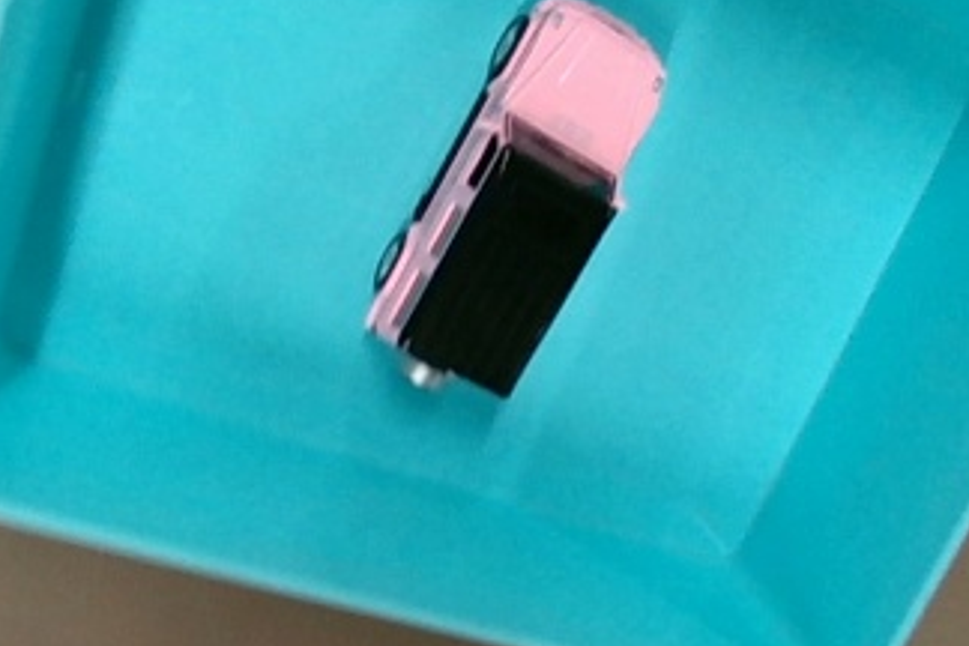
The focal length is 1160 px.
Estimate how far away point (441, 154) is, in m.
0.395
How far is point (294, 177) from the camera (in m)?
0.388
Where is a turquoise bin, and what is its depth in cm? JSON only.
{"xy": [910, 154], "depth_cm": 42.9}
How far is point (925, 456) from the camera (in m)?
0.408
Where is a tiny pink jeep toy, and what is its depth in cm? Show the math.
Position in the image: (480, 273)
Endpoints: (446, 162), (596, 244)
Span in pixels = √((596 - 446)² + (244 - 162)²) = 171 px
Real span ≈ 5.5 cm
Depth = focal length · real span / span in pixels = 1160 · 5.5 / 171 = 37.3 cm
